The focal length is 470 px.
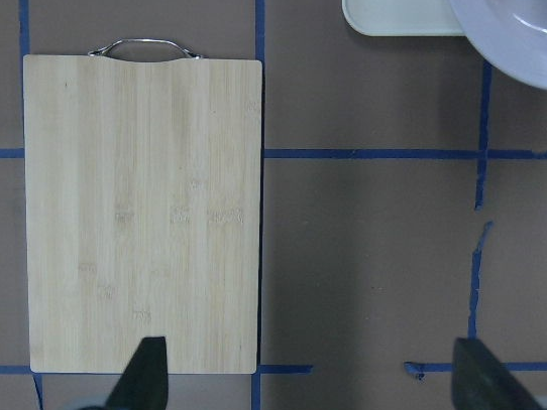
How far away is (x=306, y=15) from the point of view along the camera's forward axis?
0.485 metres

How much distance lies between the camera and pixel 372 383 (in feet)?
1.739

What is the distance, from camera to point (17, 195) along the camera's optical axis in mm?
489

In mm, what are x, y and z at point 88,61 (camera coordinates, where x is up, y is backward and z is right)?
(146, -470, -189)

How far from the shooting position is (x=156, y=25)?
18.83 inches

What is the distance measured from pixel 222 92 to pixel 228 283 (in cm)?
20.2

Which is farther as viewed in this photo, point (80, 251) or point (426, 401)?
point (426, 401)

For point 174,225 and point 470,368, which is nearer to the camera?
point 470,368

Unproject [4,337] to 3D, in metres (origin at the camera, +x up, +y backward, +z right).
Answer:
(-0.146, -0.504, -0.294)

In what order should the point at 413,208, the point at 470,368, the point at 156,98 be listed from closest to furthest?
the point at 470,368 < the point at 156,98 < the point at 413,208

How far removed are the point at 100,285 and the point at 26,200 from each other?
11.7 centimetres

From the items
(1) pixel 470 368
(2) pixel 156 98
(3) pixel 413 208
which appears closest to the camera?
(1) pixel 470 368

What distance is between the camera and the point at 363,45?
49.2cm

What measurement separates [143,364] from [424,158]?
43.6 cm

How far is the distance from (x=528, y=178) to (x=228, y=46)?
351 millimetres

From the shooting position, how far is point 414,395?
21.01 inches

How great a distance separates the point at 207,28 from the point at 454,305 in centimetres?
40.0

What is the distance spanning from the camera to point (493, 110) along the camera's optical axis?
50.5 centimetres

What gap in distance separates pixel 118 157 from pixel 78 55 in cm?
11.1

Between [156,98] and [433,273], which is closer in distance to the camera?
[156,98]

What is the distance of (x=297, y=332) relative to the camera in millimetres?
520

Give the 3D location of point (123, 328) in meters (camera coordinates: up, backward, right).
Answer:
(-0.132, -0.496, -0.160)

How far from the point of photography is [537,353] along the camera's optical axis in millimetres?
533
